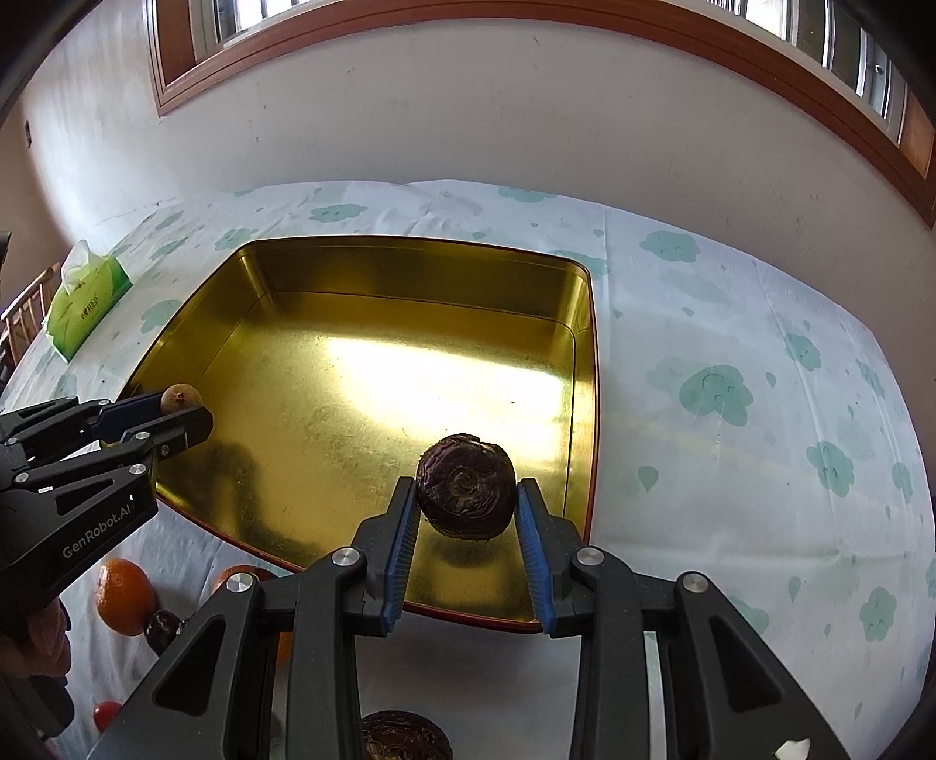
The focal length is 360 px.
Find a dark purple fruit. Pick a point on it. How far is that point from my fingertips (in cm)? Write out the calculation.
Where the fingertips would meet: pixel (469, 496), depth ≈ 12.9 cm
Dark purple fruit: pixel (467, 484), depth ≈ 11.2 cm
Forward = object depth - fingertip depth = 11.2 - 12.9 = -1.7 cm
Right of the fingertips ≈ -0.1 cm
Down from the fingertips ≈ -0.9 cm
Straight-line distance = sqrt(forward^2 + right^2 + down^2) = sqrt((-1.7)^2 + (-0.1)^2 + (-0.9)^2) = 1.9 cm
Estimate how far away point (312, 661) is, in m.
0.044
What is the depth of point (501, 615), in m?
0.126
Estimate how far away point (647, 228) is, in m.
0.300
